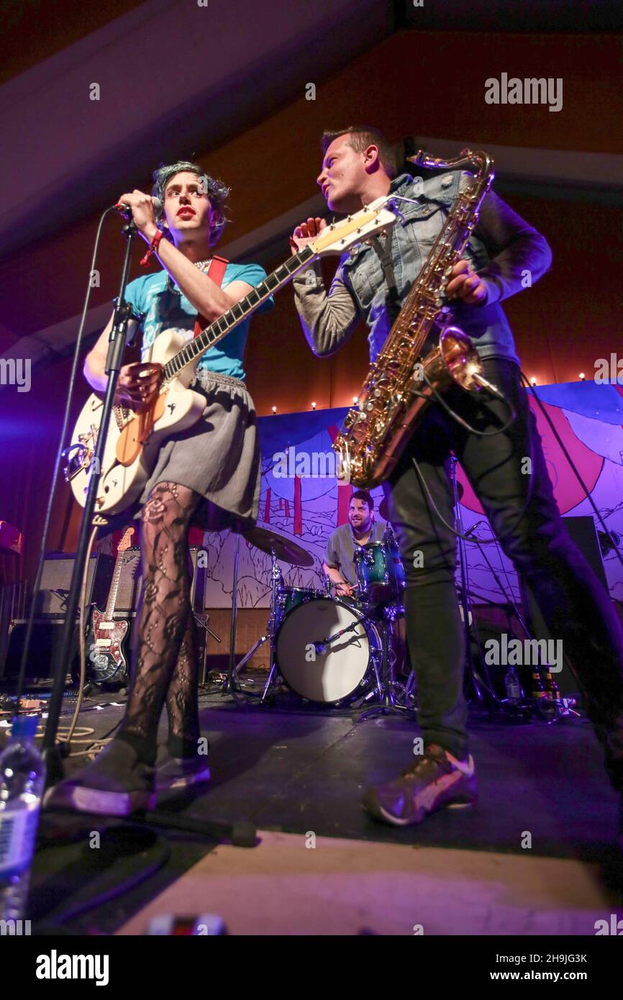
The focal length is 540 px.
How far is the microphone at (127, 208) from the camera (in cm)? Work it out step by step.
Opposite edges: (117, 208), (163, 208)
True span across the line of sight ≈ 17.4 cm
Apparent span = 163 − 117 = 46 px
Distance from the camera = focal length × true span / apparent span = 540 × 17.4 / 46 = 204.3 cm
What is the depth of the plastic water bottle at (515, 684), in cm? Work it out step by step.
Opposite edges: (509, 667), (519, 702)
True span across the line of sight ≈ 33.7 cm
Apparent span = √((519 − 509)² + (702 − 667)²) = 36 px
Distance from the camera = focal length × true span / apparent span = 540 × 33.7 / 36 = 505.5 cm
